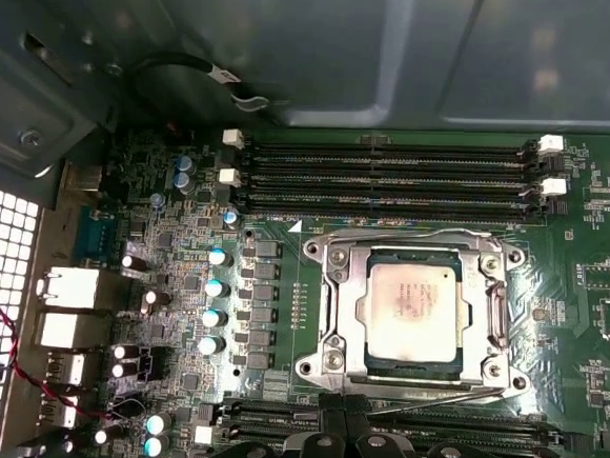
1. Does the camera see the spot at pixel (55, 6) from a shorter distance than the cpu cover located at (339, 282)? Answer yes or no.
yes
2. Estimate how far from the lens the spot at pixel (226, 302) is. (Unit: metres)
0.201
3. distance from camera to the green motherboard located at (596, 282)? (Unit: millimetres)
185
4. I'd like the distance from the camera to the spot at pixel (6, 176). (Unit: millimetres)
163
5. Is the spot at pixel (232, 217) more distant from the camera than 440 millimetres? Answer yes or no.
no
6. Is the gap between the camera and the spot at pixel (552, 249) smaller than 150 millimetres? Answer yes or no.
no
